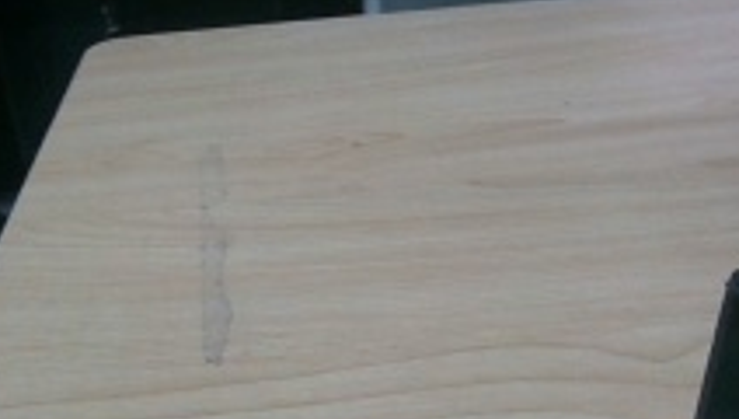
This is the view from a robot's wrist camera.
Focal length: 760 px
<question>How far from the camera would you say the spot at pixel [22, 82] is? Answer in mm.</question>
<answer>It's roughly 1285 mm from the lens.</answer>
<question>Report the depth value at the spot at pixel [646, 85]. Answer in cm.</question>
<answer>Around 39.0 cm.</answer>
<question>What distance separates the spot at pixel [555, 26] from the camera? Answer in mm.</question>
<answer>Maybe 479 mm.</answer>
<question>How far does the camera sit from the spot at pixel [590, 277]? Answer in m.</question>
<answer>The depth is 0.244 m.</answer>
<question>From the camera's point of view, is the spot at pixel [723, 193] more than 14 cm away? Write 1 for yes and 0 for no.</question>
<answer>1</answer>
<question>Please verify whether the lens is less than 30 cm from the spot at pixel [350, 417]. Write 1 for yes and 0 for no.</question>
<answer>1</answer>
